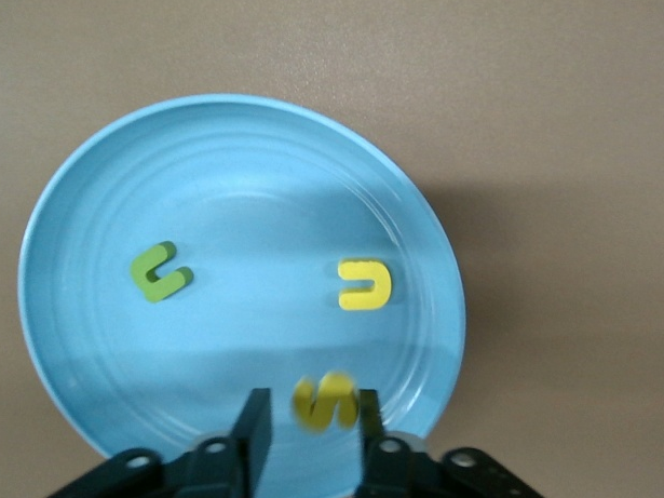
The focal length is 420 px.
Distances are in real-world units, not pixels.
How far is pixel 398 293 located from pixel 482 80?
98mm

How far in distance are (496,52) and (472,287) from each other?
10.3cm

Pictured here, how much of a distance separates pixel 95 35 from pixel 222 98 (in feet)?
0.244

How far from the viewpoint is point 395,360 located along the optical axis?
0.199m

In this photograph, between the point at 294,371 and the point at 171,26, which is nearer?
the point at 171,26

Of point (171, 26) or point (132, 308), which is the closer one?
point (171, 26)

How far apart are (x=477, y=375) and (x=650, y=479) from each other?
0.112 m

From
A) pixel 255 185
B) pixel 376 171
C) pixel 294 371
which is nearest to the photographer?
pixel 376 171

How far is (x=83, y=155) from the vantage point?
16.8cm

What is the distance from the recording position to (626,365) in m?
0.201

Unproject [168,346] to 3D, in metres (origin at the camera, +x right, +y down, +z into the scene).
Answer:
(-0.082, 0.049, 0.210)

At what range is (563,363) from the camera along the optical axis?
0.203 m

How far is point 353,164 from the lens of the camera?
0.563 feet

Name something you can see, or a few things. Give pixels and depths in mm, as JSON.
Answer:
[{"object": "blue plate", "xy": [261, 185], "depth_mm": 187}]

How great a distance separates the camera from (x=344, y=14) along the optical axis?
0.565ft

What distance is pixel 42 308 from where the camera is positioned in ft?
0.627

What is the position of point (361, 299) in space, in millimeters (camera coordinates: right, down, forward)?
(13, 23, 190)

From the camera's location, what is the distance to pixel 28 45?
0.185m
